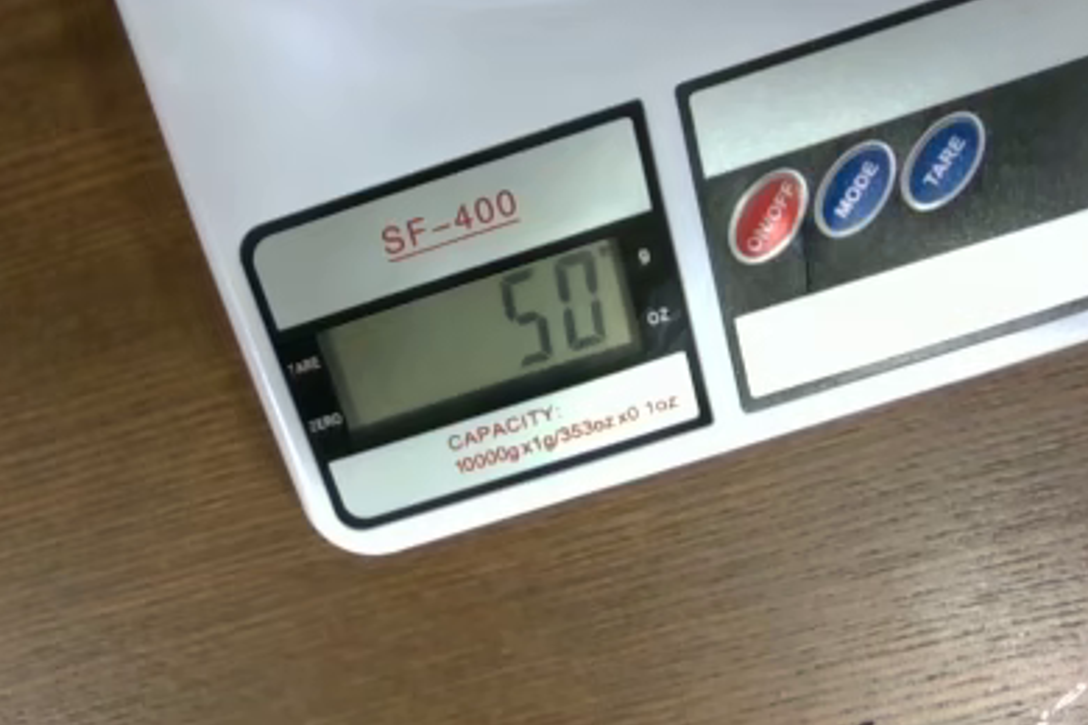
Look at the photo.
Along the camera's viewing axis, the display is 15.4 cm out.
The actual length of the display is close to 5.1 cm.
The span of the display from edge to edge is 1.7 cm.
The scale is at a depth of 14.8 cm.
